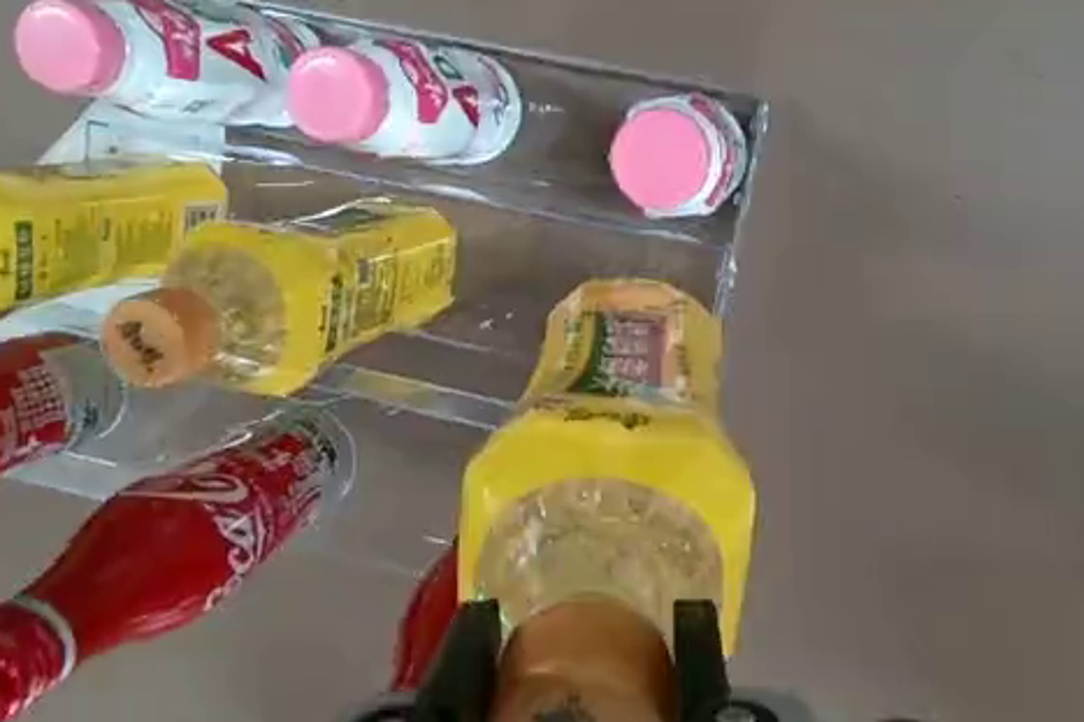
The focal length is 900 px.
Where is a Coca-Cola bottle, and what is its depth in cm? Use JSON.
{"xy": [182, 535], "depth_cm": 29.9}
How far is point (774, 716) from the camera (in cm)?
10.8
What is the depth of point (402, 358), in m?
0.439
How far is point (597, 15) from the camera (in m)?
0.543
